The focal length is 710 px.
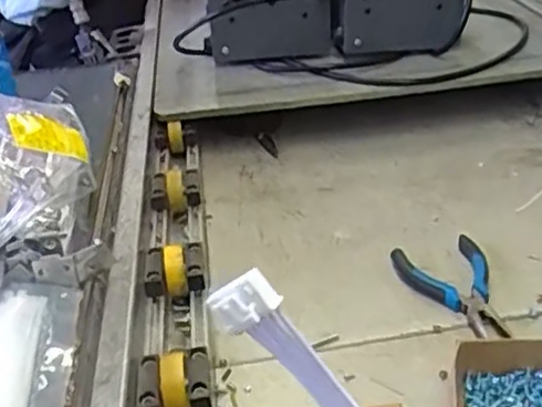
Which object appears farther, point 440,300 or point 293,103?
point 293,103

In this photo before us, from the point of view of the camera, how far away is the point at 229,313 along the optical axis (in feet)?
0.508

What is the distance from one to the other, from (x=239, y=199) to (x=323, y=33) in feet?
0.888

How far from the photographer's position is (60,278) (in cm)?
56.5

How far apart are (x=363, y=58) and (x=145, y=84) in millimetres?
295

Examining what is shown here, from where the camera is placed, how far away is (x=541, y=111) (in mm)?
951

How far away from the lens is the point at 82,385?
48.8 cm

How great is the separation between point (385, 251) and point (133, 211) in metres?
0.252

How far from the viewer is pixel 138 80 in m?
0.955

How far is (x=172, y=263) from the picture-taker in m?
0.633

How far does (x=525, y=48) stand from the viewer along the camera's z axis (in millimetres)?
1041

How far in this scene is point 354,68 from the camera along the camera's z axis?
923 millimetres

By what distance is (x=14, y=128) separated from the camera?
654 millimetres

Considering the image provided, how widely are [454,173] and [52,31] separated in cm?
82.2

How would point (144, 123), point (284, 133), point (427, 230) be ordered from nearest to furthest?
point (427, 230)
point (144, 123)
point (284, 133)

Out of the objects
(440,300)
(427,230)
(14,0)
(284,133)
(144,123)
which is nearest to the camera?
(440,300)

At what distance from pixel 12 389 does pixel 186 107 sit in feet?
1.565

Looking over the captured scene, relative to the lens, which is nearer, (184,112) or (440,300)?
(440,300)

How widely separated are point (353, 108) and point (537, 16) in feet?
1.366

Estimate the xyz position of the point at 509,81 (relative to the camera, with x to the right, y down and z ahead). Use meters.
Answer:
(0.319, -0.164, 0.925)

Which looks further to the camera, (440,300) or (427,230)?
(427,230)

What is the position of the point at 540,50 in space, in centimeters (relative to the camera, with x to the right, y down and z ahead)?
(39.8, -22.6, 101.6)

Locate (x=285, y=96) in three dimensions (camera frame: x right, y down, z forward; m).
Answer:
(0.018, -0.131, 0.859)
